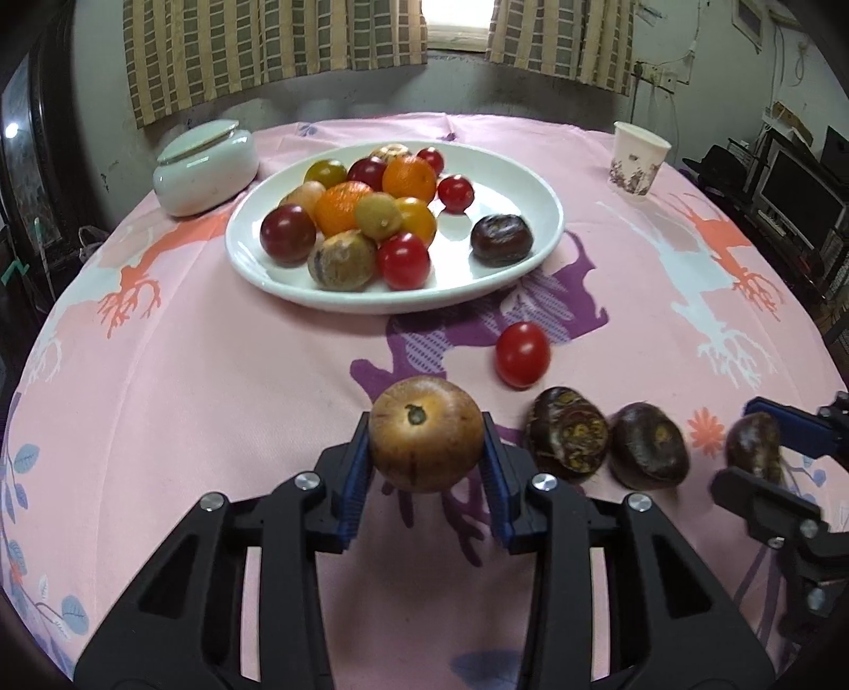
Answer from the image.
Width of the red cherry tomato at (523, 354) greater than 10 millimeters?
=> yes
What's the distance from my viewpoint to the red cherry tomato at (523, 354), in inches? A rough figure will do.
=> 6
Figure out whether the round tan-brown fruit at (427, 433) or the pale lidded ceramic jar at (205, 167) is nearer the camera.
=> round tan-brown fruit
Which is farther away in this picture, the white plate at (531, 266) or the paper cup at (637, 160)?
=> paper cup
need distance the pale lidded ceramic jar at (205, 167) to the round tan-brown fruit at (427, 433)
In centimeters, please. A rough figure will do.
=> 35
